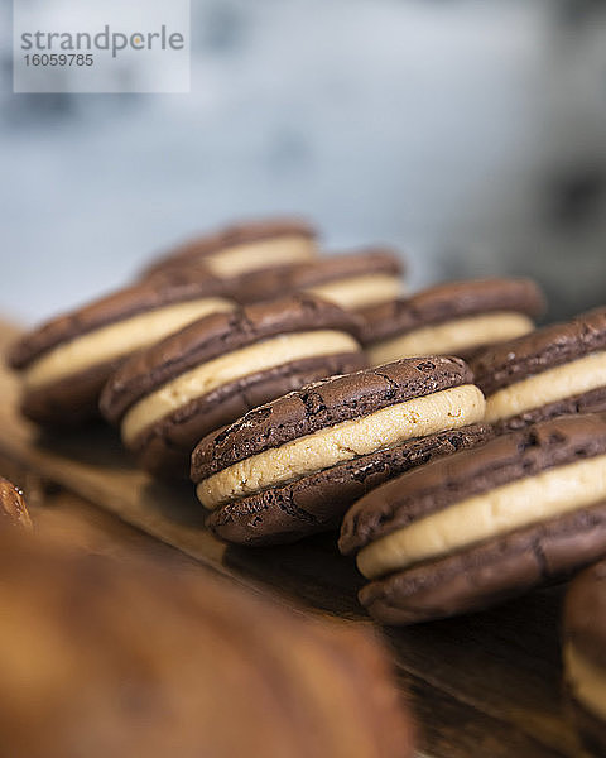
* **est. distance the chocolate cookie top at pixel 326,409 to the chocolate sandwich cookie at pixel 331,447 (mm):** 7
